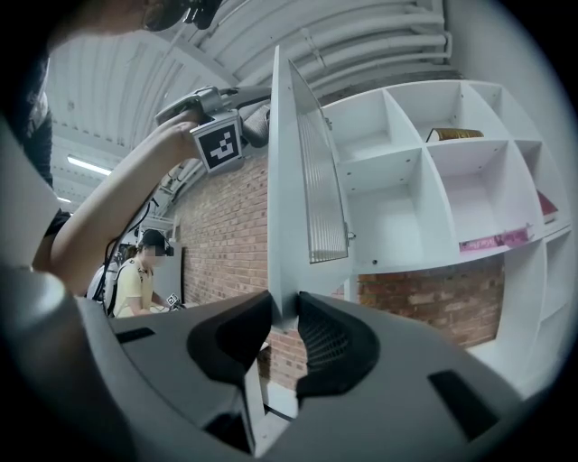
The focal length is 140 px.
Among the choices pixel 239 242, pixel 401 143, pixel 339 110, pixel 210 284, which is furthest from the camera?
pixel 210 284

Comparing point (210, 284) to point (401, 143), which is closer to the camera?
point (401, 143)

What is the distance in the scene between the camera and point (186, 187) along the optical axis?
2.226m

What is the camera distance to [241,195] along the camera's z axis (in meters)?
1.139

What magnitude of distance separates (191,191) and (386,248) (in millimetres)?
2560

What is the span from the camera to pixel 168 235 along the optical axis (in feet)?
7.924

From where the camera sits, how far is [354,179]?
45.0cm

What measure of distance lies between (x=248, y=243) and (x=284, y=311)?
3.067 ft

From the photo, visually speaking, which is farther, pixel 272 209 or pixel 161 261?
pixel 161 261

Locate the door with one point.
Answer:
(307, 180)

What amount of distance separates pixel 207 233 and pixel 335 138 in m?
1.468

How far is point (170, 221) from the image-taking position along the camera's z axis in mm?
2158

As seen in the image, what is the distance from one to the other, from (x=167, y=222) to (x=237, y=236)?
7.124 ft

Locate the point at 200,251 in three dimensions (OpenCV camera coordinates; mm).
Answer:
(-995, 287, 1415)

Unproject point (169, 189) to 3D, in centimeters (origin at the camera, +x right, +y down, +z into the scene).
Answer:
(-219.8, -70.4, 203.7)

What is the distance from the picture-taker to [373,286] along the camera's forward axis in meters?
0.522

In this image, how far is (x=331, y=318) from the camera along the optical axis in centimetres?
6.6

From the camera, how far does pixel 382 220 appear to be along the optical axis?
1.593ft
